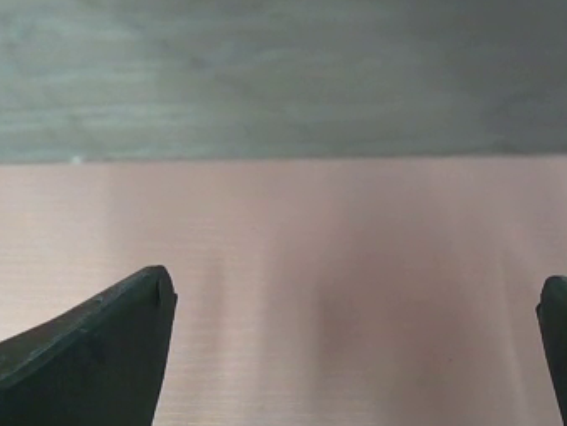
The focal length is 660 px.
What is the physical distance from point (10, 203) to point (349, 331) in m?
0.123

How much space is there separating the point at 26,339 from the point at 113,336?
0.66 inches

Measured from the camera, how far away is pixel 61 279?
0.217 meters

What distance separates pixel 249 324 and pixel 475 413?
2.80 inches

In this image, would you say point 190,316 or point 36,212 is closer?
point 190,316

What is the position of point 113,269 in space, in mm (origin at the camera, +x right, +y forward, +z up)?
(-54, 216, -18)

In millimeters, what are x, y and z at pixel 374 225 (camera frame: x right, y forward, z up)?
(30, 210, -4)

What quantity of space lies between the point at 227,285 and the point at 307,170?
0.047 meters

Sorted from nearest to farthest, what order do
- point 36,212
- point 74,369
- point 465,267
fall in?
point 74,369 → point 465,267 → point 36,212

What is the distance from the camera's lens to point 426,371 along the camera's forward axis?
18.7cm

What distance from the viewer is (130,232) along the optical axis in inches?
8.73

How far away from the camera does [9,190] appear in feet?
0.769

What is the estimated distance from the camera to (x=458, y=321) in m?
0.192

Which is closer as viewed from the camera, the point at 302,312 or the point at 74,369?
the point at 74,369

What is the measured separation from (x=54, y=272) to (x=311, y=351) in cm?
8.7

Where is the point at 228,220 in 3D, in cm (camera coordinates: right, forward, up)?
(-1.7, 21.9, -0.2)

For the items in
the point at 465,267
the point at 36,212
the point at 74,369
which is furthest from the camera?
the point at 36,212

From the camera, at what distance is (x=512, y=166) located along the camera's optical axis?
21.2 centimetres

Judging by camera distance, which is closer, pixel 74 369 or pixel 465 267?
pixel 74 369

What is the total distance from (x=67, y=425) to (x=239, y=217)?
0.120m

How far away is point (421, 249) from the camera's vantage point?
204mm

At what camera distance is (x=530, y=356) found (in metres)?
0.183

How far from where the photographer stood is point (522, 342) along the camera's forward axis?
18.5 cm
